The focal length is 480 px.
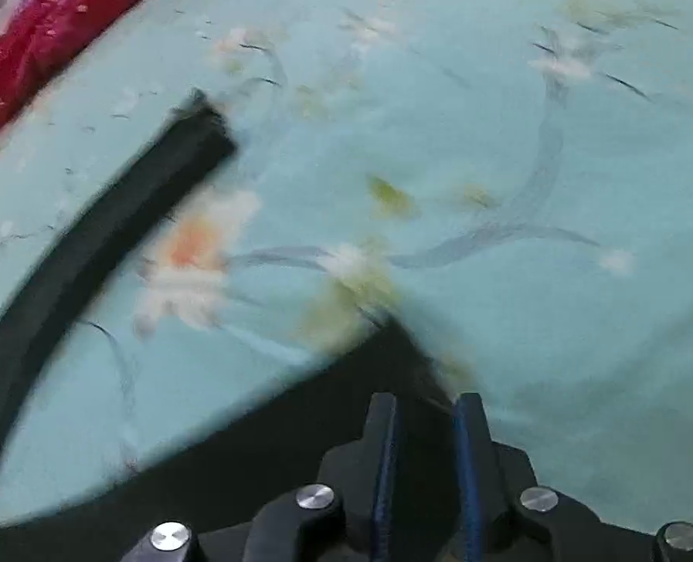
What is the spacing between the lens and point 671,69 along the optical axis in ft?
0.605

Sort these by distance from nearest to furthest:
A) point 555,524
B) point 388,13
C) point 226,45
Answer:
point 555,524 < point 388,13 < point 226,45

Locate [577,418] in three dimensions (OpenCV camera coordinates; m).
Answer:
(0.078, 0.048, 0.145)

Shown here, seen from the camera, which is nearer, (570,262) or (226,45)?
(570,262)

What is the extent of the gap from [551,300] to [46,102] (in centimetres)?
85.8

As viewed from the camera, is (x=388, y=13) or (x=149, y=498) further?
(x=388, y=13)

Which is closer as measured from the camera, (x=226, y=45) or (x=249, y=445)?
(x=249, y=445)

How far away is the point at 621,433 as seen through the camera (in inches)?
5.40

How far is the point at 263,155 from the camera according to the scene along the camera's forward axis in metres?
0.290

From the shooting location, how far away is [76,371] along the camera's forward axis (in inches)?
11.24

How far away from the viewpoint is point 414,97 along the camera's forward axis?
0.253 metres

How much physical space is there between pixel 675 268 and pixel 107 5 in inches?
36.97

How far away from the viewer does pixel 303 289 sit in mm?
223

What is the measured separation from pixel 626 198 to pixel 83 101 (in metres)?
0.664

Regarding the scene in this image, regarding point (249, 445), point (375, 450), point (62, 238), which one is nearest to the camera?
point (375, 450)

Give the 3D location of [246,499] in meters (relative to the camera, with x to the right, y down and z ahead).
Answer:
(-0.045, 0.092, 0.185)

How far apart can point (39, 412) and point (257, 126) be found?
264 mm

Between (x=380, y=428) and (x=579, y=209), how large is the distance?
0.132m

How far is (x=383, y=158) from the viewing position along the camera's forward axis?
0.788 feet

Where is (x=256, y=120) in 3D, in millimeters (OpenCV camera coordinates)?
(-66, -111, 318)

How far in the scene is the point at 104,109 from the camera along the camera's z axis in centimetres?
49.6

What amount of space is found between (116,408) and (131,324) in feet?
0.175

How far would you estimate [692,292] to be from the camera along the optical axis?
142mm
